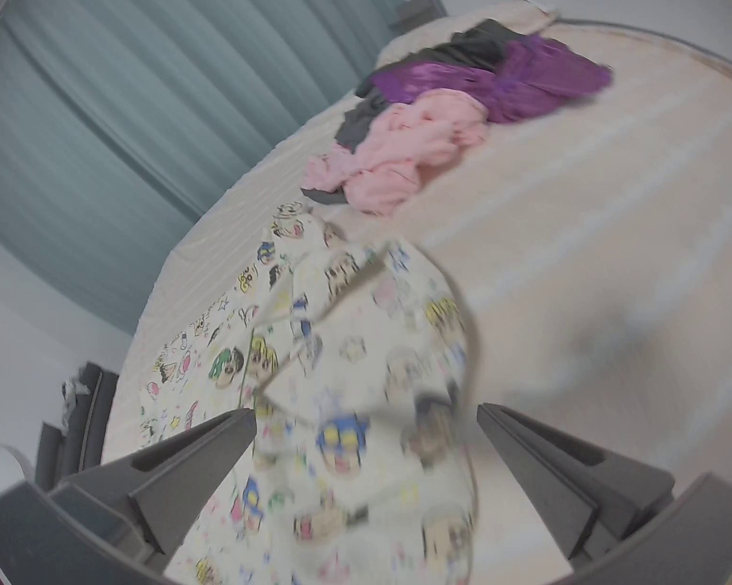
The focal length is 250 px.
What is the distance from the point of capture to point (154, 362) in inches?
19.06

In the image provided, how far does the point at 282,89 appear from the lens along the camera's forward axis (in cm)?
100.6

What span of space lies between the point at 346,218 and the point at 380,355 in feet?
0.66

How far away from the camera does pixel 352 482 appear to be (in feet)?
0.45

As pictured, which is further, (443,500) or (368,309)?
(368,309)

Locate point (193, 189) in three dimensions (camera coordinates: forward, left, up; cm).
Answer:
(121.9, 103.3, 61.7)

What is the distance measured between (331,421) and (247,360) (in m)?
0.14

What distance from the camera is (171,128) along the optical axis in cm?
94.9

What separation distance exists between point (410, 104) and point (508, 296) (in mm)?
264

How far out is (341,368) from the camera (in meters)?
0.20

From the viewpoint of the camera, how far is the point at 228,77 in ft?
2.89

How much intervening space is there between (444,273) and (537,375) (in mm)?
104

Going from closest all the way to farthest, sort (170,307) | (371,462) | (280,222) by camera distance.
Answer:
(371,462), (280,222), (170,307)

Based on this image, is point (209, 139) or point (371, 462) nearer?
point (371, 462)

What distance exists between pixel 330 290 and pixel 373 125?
217 millimetres

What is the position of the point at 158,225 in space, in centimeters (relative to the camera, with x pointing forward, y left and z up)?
(127.6, 136.2, 43.5)

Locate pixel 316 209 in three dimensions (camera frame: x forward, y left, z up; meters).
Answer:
(0.381, 0.079, 0.133)

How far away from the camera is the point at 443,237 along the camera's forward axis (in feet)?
0.71

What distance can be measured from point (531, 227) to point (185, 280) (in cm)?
83.7

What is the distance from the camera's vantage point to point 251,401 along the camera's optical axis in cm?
22.3

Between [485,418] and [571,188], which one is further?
[571,188]

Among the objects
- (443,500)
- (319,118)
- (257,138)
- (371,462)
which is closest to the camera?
(443,500)

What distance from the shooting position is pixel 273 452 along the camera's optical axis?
17.2 cm
